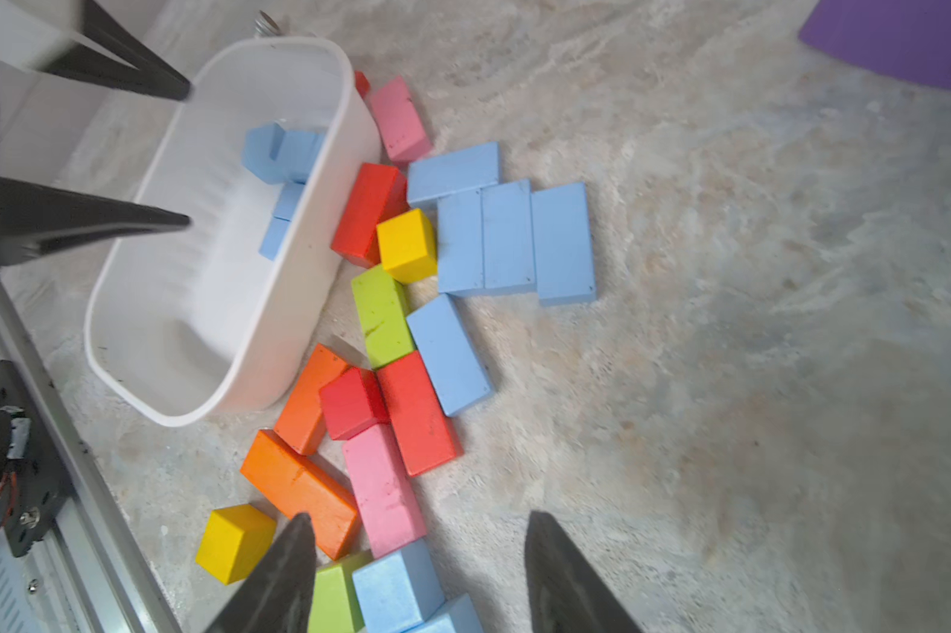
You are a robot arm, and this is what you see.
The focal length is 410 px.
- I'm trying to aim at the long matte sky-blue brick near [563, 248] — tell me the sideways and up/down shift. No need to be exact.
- right by 3 inches; up by 0 inches
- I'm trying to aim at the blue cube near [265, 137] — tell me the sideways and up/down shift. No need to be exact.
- left by 5 inches; up by 2 inches
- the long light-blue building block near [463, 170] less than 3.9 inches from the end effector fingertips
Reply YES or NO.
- NO
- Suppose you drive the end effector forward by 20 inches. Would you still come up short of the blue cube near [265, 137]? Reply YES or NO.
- NO
